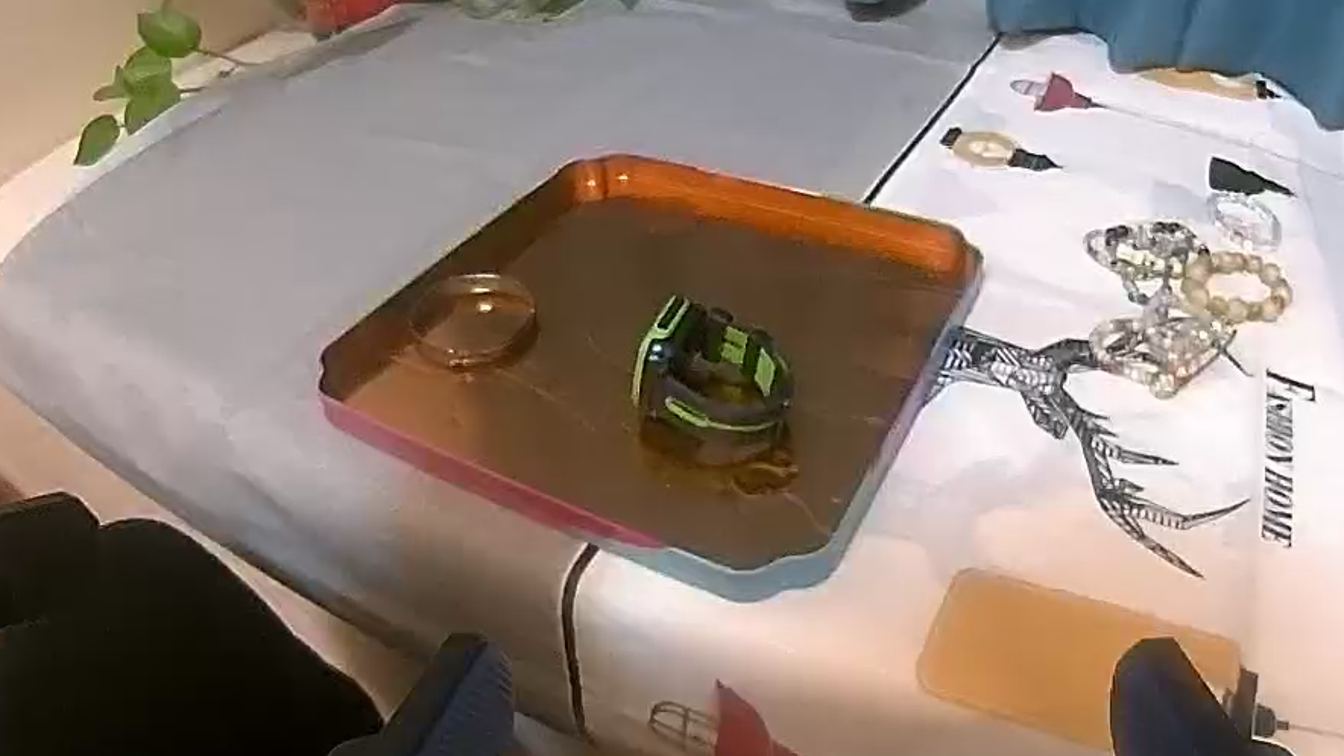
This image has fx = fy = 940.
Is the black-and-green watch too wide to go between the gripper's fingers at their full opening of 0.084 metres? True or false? false
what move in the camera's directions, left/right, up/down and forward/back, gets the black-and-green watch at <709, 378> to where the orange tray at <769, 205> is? 0.019 metres right / 0.099 metres up / 0.130 metres forward
